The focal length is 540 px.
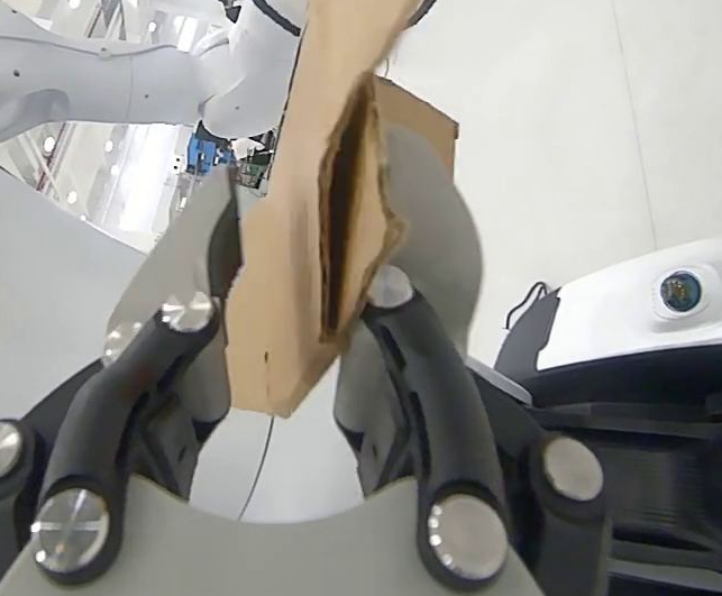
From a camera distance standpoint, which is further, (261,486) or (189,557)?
(261,486)

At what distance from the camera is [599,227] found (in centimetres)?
150.6

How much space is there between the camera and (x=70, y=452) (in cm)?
6.9

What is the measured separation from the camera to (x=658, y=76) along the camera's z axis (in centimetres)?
138.2

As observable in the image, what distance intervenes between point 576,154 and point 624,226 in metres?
0.301

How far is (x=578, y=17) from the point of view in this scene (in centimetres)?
169.1

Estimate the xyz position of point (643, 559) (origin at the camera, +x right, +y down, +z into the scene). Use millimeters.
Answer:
(326, 296, 756)

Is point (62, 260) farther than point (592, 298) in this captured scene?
No

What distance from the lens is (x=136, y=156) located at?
5.002m

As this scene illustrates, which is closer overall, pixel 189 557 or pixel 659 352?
pixel 189 557

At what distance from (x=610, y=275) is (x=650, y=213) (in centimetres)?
67.1

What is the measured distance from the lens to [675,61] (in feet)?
4.385

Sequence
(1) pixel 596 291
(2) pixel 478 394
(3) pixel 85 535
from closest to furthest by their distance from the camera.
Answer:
(3) pixel 85 535, (2) pixel 478 394, (1) pixel 596 291

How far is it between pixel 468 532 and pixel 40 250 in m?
0.370

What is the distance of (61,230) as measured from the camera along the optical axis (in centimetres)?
37.4

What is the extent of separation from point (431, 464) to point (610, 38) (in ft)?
5.927

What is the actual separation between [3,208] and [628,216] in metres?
1.410

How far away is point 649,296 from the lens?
72.4 cm

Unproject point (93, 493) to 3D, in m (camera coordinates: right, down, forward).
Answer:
(-0.031, 0.024, 0.066)

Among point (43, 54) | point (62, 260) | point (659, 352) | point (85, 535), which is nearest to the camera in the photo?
point (85, 535)

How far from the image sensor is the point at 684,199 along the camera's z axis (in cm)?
127.2

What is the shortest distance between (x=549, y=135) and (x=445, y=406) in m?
1.838

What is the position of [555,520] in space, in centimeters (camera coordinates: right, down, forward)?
(2.3, 2.6, 7.6)
